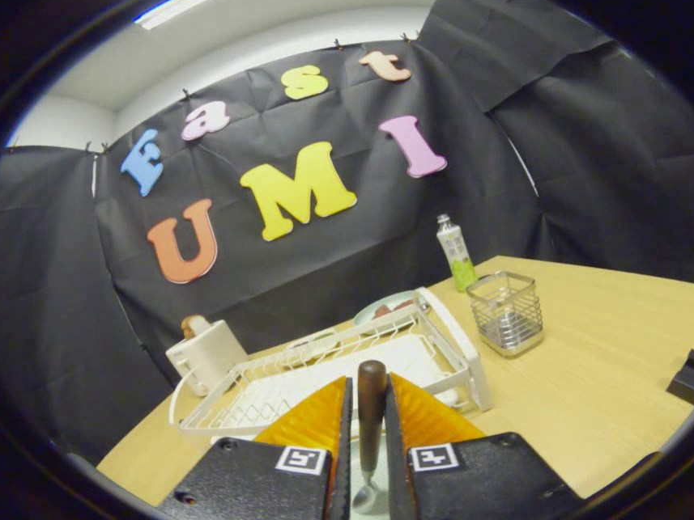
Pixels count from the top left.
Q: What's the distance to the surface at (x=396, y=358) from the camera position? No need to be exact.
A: 16 inches
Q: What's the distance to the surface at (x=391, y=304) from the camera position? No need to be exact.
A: 29 inches
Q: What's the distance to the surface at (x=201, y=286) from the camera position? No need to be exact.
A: 33 inches
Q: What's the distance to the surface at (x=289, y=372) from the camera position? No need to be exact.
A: 19 inches
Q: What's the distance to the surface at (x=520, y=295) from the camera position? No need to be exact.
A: 11 inches
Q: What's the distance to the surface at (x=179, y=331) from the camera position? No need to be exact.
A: 33 inches
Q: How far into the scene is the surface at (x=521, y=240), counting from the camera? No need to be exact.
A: 34 inches
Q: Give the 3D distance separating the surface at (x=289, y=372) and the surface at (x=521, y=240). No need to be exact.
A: 38 inches
